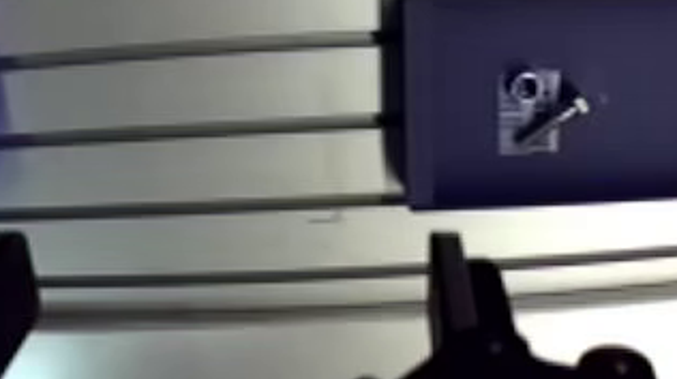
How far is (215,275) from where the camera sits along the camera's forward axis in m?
0.527

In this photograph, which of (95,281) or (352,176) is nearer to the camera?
(352,176)

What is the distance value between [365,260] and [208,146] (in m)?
0.121

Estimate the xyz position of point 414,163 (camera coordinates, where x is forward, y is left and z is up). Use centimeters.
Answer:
(45.9, -4.2, 1.4)

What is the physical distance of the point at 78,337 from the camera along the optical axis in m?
0.528

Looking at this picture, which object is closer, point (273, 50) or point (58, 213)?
point (273, 50)

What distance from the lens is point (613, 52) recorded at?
461 mm

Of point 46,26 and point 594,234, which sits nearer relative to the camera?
point 46,26

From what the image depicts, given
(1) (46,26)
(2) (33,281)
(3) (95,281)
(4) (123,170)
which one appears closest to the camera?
(2) (33,281)

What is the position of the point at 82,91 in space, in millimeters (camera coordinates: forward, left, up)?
(476, 154, 58)

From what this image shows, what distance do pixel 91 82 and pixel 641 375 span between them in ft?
1.375

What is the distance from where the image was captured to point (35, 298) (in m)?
0.172

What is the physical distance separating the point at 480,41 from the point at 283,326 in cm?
21.8

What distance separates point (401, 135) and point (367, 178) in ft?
0.112

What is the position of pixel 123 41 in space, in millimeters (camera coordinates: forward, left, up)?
(464, 126, 85)

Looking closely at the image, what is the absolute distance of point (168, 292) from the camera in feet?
1.734

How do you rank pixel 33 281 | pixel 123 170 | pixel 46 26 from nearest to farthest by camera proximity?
pixel 33 281
pixel 46 26
pixel 123 170

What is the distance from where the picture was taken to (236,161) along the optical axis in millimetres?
493

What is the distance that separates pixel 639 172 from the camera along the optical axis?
0.489 m

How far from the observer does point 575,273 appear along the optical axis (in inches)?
20.62

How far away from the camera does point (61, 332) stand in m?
0.528

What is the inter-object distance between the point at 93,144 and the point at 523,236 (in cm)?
27.3

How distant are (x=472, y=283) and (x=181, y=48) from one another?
362 mm
